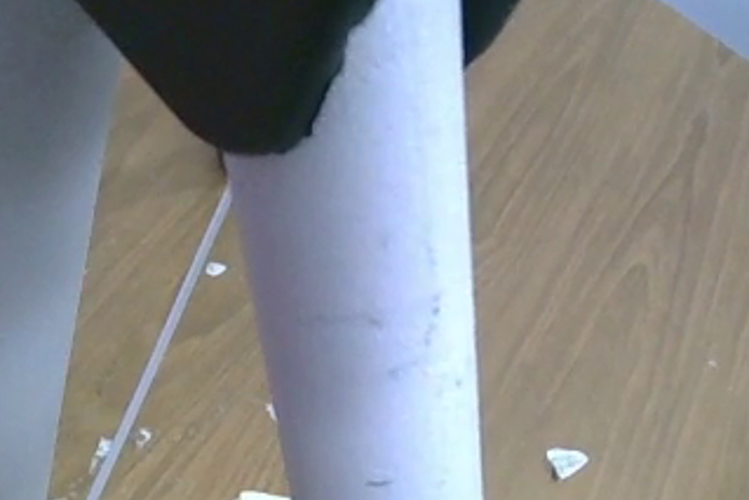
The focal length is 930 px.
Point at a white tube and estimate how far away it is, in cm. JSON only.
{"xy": [355, 219], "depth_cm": 5.2}
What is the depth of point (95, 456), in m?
0.284
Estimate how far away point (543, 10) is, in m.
0.505
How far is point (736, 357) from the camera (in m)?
0.417
